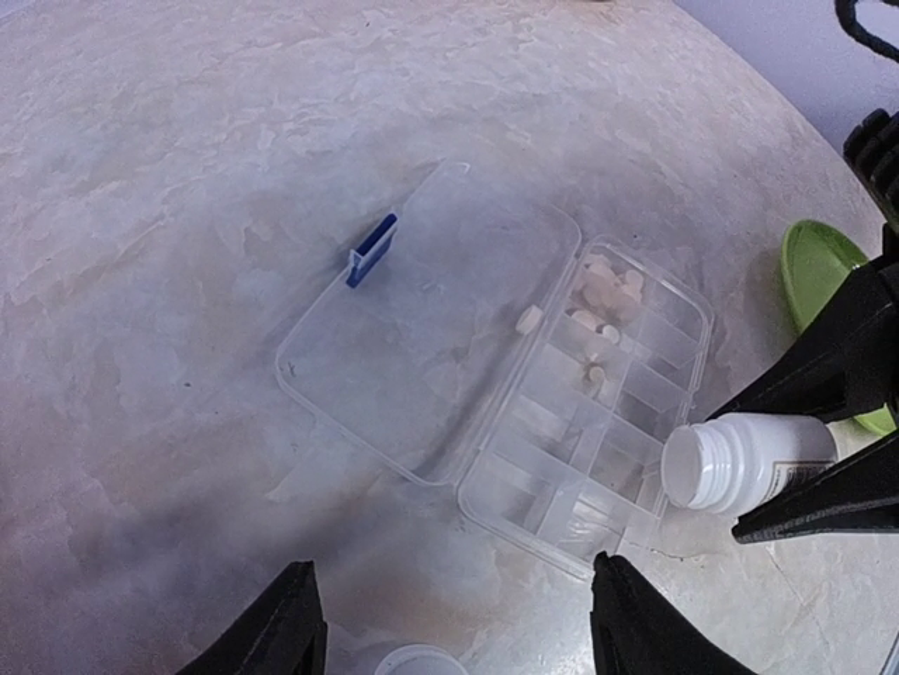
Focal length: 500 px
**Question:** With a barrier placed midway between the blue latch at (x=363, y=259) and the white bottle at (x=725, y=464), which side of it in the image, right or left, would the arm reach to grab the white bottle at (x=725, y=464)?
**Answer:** Right

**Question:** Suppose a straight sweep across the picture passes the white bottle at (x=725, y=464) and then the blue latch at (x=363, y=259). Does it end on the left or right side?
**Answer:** Left

